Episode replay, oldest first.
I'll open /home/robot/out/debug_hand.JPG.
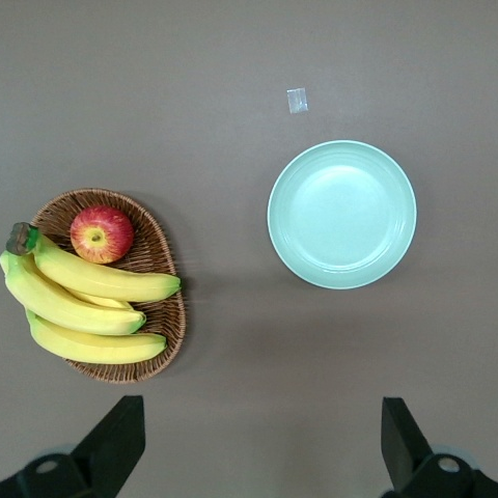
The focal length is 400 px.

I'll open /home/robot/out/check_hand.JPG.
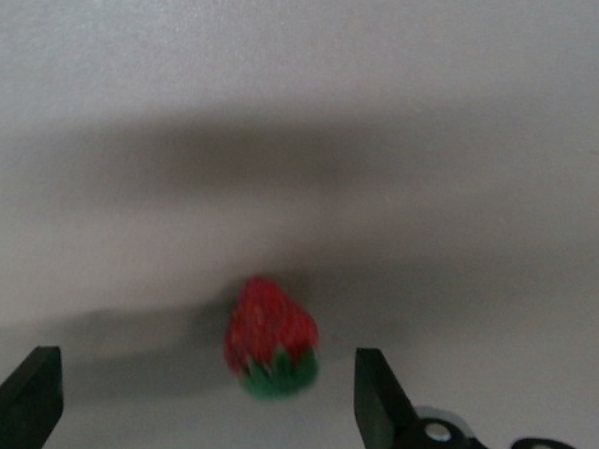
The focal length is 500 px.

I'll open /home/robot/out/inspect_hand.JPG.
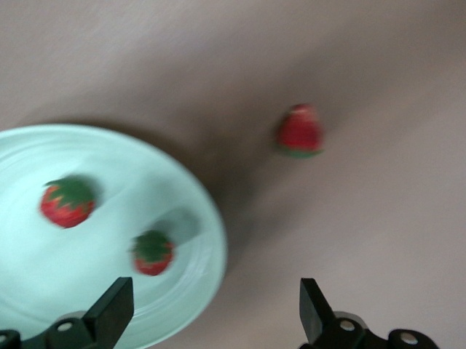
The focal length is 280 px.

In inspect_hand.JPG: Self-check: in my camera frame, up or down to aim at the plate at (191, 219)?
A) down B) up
B
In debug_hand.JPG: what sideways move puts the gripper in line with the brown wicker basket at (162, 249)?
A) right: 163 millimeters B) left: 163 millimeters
B
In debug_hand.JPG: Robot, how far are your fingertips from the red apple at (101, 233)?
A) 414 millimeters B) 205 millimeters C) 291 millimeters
A
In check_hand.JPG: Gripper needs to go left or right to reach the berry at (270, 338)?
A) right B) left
A
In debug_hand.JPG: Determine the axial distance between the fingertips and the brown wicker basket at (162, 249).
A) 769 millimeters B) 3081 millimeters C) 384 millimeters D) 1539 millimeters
C
